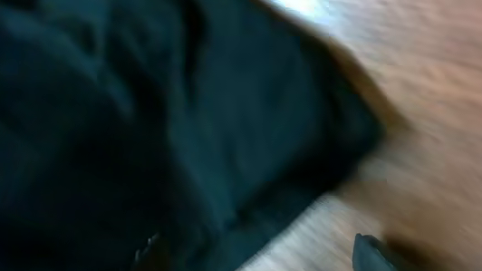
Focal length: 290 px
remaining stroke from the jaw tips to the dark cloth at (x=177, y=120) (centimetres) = 5.6
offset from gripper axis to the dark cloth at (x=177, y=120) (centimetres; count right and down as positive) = (-4.3, -2.3)
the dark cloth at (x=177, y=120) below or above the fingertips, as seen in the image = above
